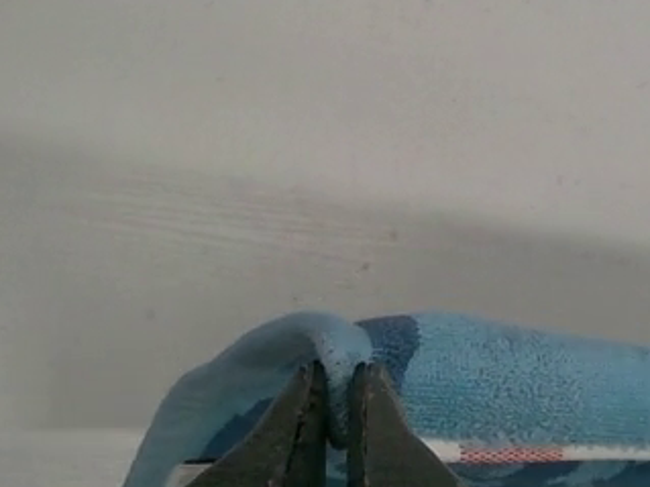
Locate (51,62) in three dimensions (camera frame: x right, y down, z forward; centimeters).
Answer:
(-14.7, -9.8, 44.1)

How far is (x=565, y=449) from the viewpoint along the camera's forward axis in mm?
173

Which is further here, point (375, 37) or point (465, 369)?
point (375, 37)

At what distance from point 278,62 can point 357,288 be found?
14.8 cm

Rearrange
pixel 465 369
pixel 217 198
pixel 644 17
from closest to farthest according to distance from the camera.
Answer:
pixel 465 369
pixel 217 198
pixel 644 17

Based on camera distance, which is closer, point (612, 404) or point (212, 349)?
point (612, 404)

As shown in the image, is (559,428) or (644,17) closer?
(559,428)

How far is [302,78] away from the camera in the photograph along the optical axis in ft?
1.63

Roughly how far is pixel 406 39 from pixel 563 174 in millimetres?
153

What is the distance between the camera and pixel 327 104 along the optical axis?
0.50 meters

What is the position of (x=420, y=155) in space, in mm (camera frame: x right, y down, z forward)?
(64, -58, 524)

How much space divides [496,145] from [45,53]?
0.29 m

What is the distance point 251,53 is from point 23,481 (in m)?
0.27

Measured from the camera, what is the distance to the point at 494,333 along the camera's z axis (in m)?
0.17

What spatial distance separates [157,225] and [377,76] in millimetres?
173

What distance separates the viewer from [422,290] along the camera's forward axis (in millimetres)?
517

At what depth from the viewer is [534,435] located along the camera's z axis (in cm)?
16.9

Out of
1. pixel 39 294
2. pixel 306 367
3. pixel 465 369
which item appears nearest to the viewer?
pixel 306 367

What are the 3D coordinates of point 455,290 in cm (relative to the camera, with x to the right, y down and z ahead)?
(8.8, 3.1, 52.6)

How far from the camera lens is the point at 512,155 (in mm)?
552

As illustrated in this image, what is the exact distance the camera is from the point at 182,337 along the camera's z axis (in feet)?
1.50

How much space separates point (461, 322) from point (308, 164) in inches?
13.02

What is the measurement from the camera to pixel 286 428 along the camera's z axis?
0.351ft
